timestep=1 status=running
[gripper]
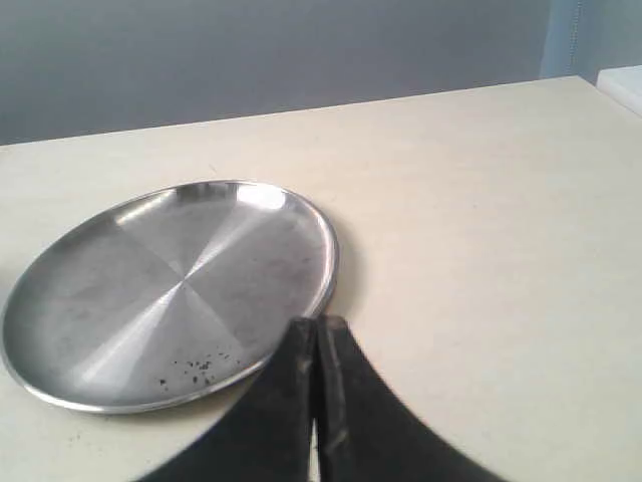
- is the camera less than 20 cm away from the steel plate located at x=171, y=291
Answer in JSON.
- {"estimate": false}
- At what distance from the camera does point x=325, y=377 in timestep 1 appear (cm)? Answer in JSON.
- {"estimate_cm": 9.0}
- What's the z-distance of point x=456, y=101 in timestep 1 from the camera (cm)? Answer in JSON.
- {"estimate_cm": 63.7}
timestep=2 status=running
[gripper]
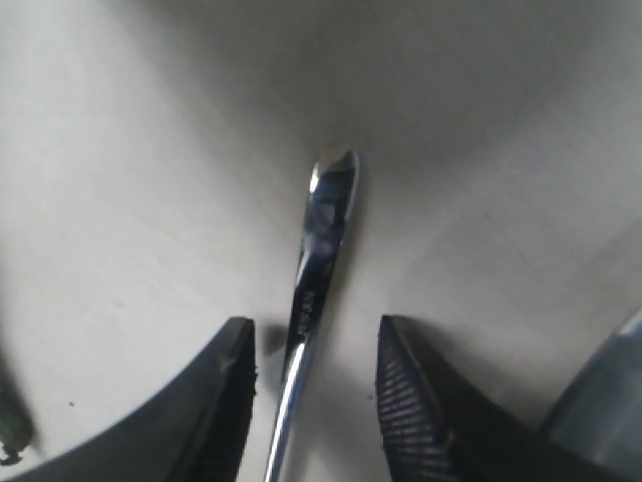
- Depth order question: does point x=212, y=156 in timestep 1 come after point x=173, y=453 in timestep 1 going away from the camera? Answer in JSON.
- {"estimate": true}
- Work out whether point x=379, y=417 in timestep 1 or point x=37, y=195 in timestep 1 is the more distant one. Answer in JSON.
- {"estimate": "point x=37, y=195 in timestep 1"}
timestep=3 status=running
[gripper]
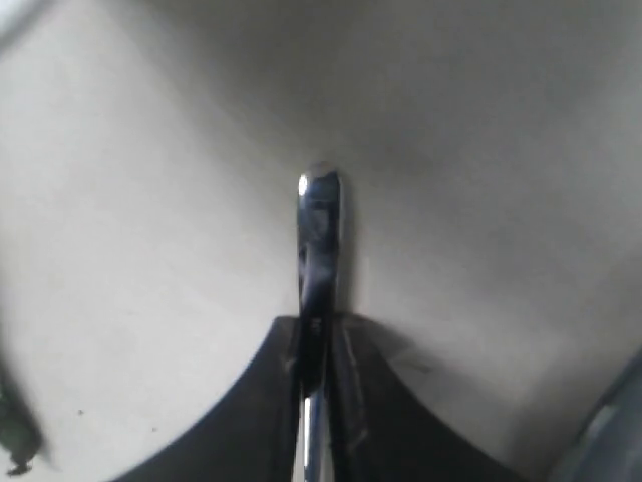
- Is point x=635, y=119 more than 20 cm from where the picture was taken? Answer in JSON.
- {"estimate": false}
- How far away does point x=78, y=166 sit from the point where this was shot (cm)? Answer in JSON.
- {"estimate_cm": 11.1}
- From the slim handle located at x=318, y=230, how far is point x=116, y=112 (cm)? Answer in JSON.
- {"estimate_cm": 5.0}
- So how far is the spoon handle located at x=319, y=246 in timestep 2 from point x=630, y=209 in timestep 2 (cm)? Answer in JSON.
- {"estimate_cm": 6.6}
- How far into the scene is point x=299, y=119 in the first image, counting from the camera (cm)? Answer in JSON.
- {"estimate_cm": 64.2}
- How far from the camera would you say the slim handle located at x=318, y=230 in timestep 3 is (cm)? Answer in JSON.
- {"estimate_cm": 10.3}
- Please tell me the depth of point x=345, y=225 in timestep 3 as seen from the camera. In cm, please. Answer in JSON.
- {"estimate_cm": 10.7}
